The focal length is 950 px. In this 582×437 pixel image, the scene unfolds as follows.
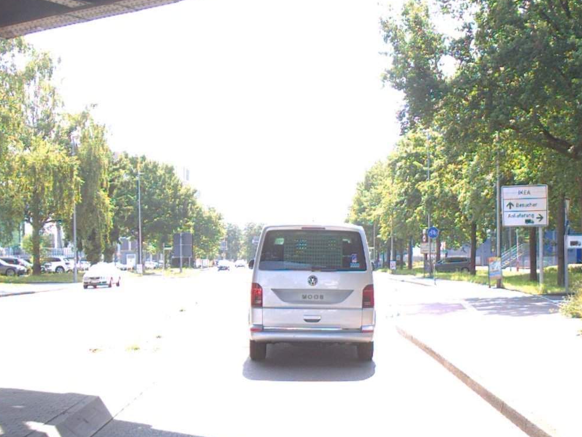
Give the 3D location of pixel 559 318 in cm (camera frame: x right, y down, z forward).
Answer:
(587, 208, 2044)

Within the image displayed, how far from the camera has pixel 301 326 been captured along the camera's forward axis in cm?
1268

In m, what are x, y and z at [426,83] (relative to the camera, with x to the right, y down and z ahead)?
(4.83, -4.58, 33.74)

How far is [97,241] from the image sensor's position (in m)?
73.2

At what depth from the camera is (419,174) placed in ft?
235

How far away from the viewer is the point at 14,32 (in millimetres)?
16036

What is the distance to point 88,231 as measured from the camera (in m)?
76.7

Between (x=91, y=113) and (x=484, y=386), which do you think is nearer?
(x=484, y=386)

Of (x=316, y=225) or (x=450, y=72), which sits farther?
(x=450, y=72)

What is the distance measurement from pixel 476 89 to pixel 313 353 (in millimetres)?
21510

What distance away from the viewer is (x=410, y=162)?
72.9 m

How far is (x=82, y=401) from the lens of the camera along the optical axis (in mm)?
8979

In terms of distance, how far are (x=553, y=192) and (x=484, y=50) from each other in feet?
33.4

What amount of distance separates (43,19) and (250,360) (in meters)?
6.49

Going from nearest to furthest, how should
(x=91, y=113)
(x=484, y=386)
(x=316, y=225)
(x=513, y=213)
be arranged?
(x=484, y=386), (x=316, y=225), (x=513, y=213), (x=91, y=113)

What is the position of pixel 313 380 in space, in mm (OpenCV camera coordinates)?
(285, 1957, 11985)

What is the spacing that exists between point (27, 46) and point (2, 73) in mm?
35515

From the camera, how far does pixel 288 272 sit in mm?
12735

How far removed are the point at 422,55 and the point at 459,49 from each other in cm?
134

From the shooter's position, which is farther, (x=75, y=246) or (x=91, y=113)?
(x=75, y=246)

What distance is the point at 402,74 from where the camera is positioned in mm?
34299

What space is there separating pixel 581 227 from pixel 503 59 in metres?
7.30

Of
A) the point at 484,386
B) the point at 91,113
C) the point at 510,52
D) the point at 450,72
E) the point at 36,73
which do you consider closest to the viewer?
the point at 484,386
